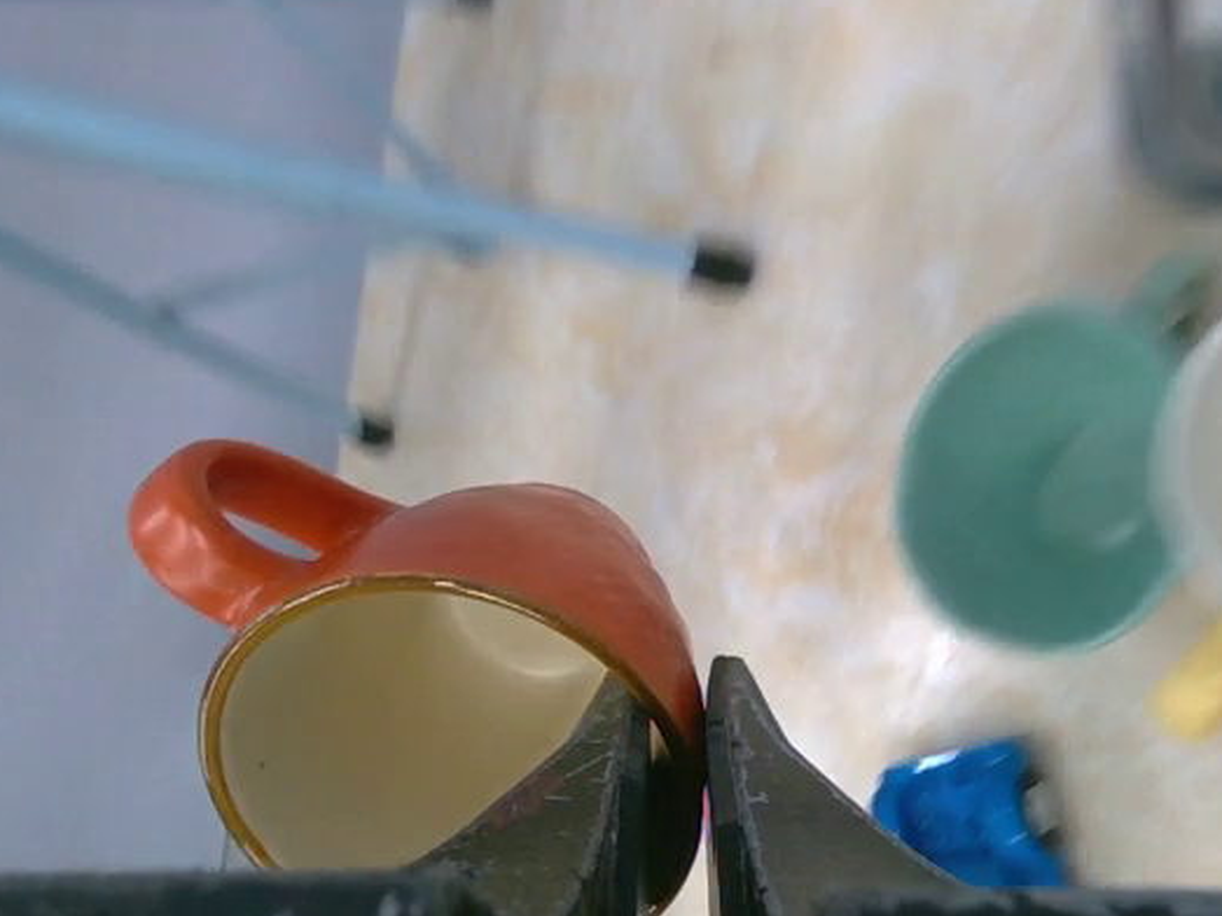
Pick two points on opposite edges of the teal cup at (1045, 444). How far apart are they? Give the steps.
True size ≈ 9.4 cm
Endpoints: (1023, 645), (1062, 301)
Apparent size = √((1062 - 1023)² + (645 - 301)²) = 346 px
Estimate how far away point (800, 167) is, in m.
0.394
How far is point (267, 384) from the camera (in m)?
0.614
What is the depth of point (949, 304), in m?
0.355
